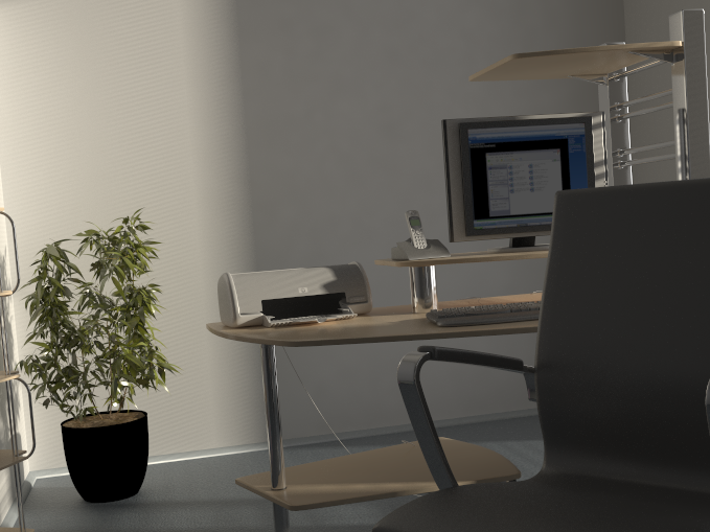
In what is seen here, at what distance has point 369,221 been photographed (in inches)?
174

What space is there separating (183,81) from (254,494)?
186 cm

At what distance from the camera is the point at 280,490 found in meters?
2.59

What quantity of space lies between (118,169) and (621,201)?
9.46 ft

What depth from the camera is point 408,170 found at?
14.6 feet

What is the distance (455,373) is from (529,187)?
1837 millimetres

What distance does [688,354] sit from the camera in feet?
5.19

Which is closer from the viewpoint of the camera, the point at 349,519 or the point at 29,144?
the point at 349,519

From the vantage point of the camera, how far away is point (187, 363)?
4.25m

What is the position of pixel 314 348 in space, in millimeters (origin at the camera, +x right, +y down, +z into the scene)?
(-191, 389, 4370)

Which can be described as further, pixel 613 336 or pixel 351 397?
pixel 351 397

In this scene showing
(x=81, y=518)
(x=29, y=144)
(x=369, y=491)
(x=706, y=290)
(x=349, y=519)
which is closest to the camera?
(x=706, y=290)

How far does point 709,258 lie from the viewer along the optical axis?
5.26 feet

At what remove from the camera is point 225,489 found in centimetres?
368

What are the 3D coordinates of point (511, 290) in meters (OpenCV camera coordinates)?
(0.78, 0.12, 4.57)

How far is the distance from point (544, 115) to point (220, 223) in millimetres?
1865

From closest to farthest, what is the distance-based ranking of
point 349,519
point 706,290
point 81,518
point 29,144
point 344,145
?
point 706,290 → point 349,519 → point 81,518 → point 29,144 → point 344,145

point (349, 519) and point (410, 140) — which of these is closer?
point (349, 519)

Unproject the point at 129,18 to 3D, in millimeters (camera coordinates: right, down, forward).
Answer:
(-993, -1091, 4156)

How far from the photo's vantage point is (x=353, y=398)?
174 inches

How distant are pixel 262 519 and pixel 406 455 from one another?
2.23ft

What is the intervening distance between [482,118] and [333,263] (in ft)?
5.51

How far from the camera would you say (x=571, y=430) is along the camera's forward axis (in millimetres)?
1756
